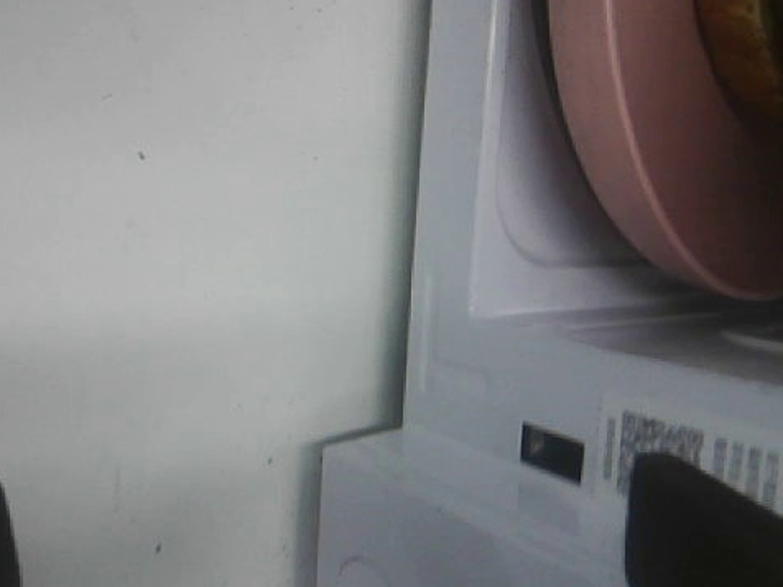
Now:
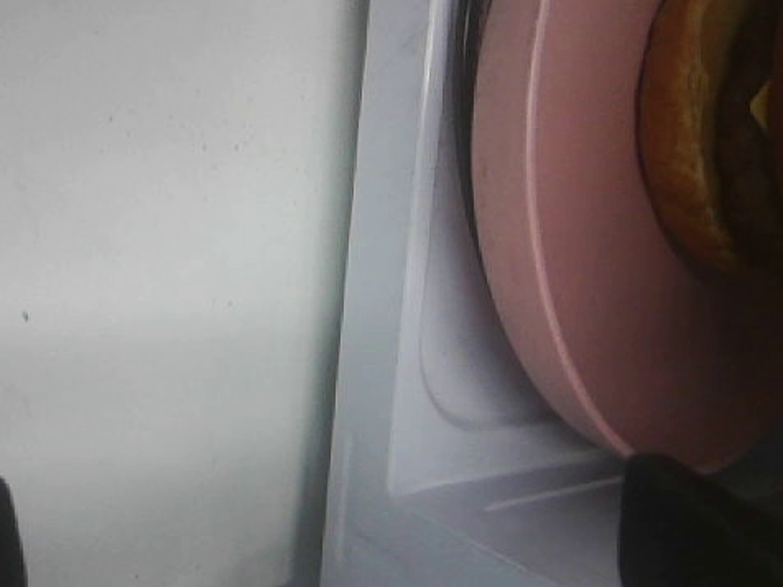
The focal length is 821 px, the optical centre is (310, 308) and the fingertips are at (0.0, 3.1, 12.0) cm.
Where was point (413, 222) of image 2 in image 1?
[490, 62]
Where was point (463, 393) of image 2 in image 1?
[536, 233]
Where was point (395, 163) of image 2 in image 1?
[472, 10]
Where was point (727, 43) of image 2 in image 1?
out of view
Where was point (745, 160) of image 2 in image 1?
out of view
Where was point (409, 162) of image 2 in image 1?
[486, 5]
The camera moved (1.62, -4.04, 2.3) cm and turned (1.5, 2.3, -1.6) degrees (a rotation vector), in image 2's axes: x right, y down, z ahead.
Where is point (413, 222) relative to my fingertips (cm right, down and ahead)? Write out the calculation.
In image 1: (490, 62)
Lens distortion: small
With the camera's turn undone = (490, 62) rotated by (-1.5, -2.3, 1.6) degrees = (461, 92)
Disparity in y = 92 - 222 = -130 px
Pixels from centre = 92 - 308 = -216 px
Depth = (focal length · move down - pixels from centre · move ahead) / disparity = (821 · (-4.04) - (-216) · 2.3) / (-130) = (-3316.84 - (-496.8)) / (-130) = -2820.04 / (-130) = 21.7 cm
Right of the camera = (x - centre x) · depth / focal length = (413 - 310) · 21.7 / 821 = 2.7 cm
Down from the camera = (y - centre y) · depth / focal length = (222 - 308) · 21.7 / 821 = -2.3 cm
From the fingertips = (right, down, depth) - fingertips = (2.7, -2.3, 21.7) - (0.0, 3.1, 12.0) = (2.7, -5.4, 9.7) cm
Is that point where the fingertips would close? no
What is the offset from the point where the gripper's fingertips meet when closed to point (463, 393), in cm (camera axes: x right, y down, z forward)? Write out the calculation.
In image 1: (536, 233)
Lens distortion: small
With the camera's turn undone = (536, 233) rotated by (-1.5, -2.3, 1.6) degrees = (502, 261)
Disparity in y = 261 - 393 = -132 px
Pixels from centre = 261 - 308 = -47 px
Depth = (focal length · move down - pixels from centre · move ahead) / disparity = (821 · (-4.04) - (-47) · 2.3) / (-132) = (-3316.84 - (-108.1)) / (-132) = -3208.74 / (-132) = 24.3 cm
Right of the camera = (x - centre x) · depth / focal length = (463 - 310) · 24.3 / 821 = 4.5 cm
Down from the camera = (y - centre y) · depth / focal length = (393 - 308) · 24.3 / 821 = 2.5 cm
From the fingertips = (right, down, depth) - fingertips = (4.5, 2.5, 24.3) - (0.0, 3.1, 12.0) = (4.5, -0.6, 12.3) cm
Is that point where the fingertips would close? no
